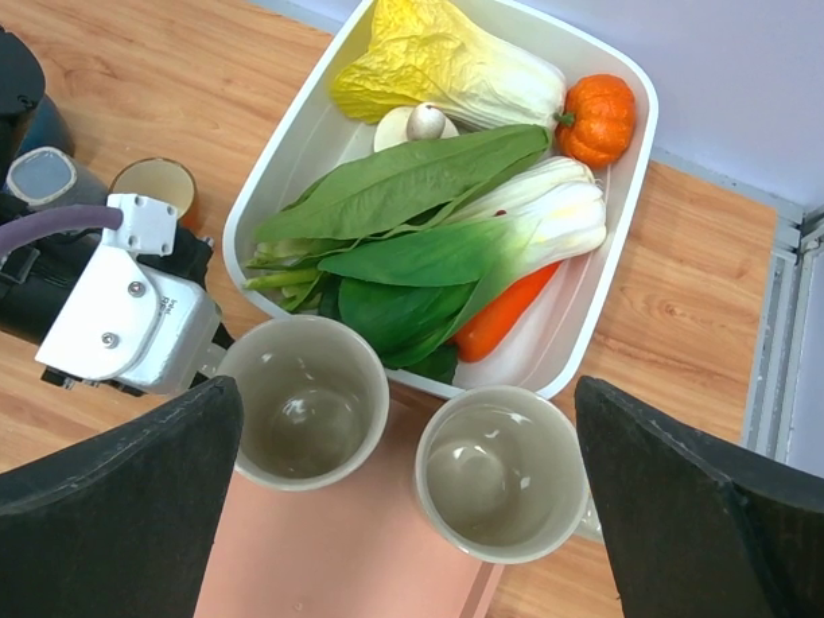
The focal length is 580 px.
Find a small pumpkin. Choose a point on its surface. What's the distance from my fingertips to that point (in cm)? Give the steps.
Where the fingertips would meet: pixel (391, 389), depth ≈ 14.9 cm
Small pumpkin: pixel (597, 120), depth ≈ 49.0 cm
Ahead = object depth - fingertip depth = 49.0 - 14.9 = 34.1 cm
Right of the fingertips ≈ 16.1 cm
Down from the fingertips ≈ -18.8 cm
Total distance = √(ahead² + right² + down²) = √(34.1² + 16.1² + (-18.8)²) = 42.1 cm
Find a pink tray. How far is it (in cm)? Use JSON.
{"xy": [334, 572], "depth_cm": 40.6}
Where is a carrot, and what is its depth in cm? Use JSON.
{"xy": [489, 326], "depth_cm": 45.1}
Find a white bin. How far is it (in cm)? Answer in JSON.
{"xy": [318, 140], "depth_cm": 49.9}
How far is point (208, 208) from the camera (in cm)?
50.2
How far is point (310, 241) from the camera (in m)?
0.45
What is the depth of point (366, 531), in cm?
41.7
